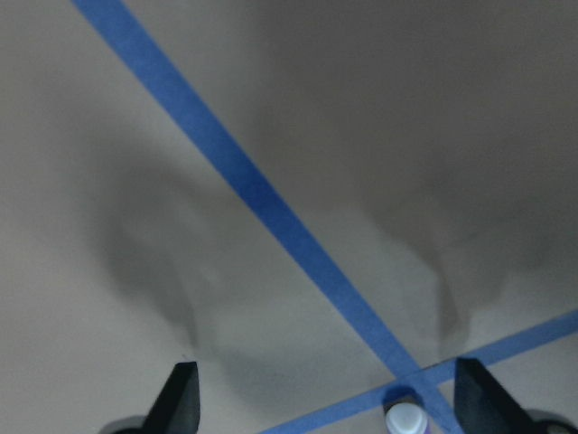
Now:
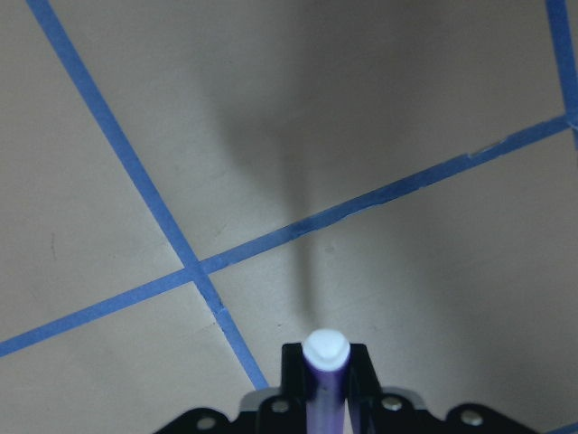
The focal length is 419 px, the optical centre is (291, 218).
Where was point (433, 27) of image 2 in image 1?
out of view
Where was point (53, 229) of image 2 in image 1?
[184, 350]
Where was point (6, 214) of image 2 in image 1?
[111, 339]
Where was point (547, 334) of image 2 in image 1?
out of view
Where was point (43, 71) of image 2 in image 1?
[118, 111]
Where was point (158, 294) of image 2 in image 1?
[354, 416]
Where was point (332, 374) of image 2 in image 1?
out of view
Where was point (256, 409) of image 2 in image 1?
on the gripper
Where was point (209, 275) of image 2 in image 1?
[439, 386]
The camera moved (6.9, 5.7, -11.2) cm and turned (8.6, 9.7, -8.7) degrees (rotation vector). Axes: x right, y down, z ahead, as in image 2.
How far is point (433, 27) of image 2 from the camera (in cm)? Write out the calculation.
Match in image 1: out of view, so can't triangulate
Depth ≈ 21.8 cm
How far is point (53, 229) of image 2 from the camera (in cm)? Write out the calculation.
Match in image 1: (184, 350)
Lens distortion: small
Without the rotation = (184, 350) rotated by (-8.6, -9.7, 8.7) degrees = (68, 408)
Disparity in y = 408 - 229 = 179 px
Pixels from centre = 408 - 218 = 190 px
Depth = (focal length × move down - pixels from centre × move ahead) / disparity = (419 × 5.7 - 190 × (-11.2)) / 179 = (2388.3 - (-2128)) / 179 = 4516.3 / 179 = 25.2 cm
